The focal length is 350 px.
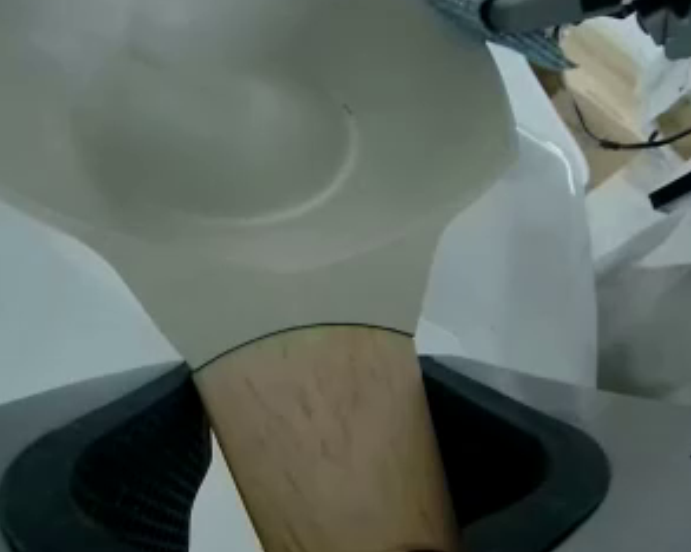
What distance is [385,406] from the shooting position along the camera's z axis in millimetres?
78

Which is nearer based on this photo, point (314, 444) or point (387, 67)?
point (314, 444)

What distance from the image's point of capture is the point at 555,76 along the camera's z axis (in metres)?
1.434

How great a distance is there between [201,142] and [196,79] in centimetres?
6.4

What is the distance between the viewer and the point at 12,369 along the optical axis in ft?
0.425

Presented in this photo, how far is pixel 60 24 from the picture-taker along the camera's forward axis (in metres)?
0.143

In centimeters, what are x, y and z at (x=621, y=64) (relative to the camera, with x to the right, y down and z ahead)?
(155.6, -103.9, 149.0)

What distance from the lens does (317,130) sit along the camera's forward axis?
9.03 inches

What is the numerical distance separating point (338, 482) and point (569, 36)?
229.0cm

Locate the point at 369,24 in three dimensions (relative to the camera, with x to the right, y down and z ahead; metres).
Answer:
(0.023, -0.189, 0.228)

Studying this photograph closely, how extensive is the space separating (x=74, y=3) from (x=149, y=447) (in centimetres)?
26.4

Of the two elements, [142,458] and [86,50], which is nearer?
[142,458]

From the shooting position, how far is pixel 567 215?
28.9 cm

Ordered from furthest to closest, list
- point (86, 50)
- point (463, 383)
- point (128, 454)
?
point (86, 50) > point (463, 383) > point (128, 454)

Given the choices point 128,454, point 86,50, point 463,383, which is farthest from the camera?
point 86,50

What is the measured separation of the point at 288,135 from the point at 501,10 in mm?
154

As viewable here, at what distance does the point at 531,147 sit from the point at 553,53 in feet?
0.387

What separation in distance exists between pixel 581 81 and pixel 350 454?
200.2cm

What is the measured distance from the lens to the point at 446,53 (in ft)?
0.662

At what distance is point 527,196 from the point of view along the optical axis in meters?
0.288

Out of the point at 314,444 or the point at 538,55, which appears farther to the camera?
the point at 538,55

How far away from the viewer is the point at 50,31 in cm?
13.8

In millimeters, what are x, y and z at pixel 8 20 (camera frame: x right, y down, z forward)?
(-183, -129, 109)
